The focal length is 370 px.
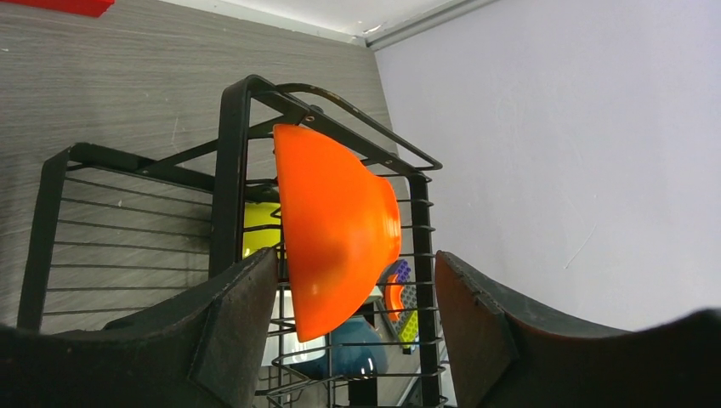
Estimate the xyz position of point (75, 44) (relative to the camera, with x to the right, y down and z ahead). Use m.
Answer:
(-0.259, -0.147, 0.330)

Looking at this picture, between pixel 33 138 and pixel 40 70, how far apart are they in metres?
0.060

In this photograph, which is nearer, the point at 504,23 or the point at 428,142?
the point at 504,23

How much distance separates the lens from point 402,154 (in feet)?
2.930

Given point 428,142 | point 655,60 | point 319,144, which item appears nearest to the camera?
point 319,144

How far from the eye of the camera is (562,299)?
0.807 meters

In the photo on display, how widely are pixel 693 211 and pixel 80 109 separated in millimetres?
921

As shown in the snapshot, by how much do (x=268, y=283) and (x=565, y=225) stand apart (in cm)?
79.1

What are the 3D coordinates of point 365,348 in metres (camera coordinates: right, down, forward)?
(0.006, 0.168, 0.436)

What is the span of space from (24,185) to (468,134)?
74.5cm

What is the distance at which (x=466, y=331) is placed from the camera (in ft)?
0.307

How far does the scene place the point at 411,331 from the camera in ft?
2.383

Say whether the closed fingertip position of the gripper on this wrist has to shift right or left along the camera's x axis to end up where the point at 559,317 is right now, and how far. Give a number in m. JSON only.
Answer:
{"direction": "right", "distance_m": 0.042}

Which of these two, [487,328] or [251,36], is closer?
[487,328]

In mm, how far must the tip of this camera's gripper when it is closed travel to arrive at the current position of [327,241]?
11

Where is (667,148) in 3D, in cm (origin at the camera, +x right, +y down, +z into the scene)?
(55.2, -10.5, 65.4)

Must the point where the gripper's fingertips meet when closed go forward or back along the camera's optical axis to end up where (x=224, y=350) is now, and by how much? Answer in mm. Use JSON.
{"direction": "back", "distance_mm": 66}

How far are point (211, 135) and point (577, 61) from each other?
2.184 feet

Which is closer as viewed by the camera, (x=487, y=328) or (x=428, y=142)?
(x=487, y=328)

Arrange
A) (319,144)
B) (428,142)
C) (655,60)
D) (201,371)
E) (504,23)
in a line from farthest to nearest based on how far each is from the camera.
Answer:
1. (428,142)
2. (504,23)
3. (655,60)
4. (319,144)
5. (201,371)

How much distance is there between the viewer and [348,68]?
731 mm

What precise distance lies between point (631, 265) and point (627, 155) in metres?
0.220

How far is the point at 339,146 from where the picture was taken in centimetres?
17.3

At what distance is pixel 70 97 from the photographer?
0.322 meters

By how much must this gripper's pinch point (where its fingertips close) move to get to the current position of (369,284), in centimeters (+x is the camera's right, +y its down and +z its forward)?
(0.7, 1.8, 2.2)

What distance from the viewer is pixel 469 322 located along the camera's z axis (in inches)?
3.55

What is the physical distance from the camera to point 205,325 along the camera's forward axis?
74 mm
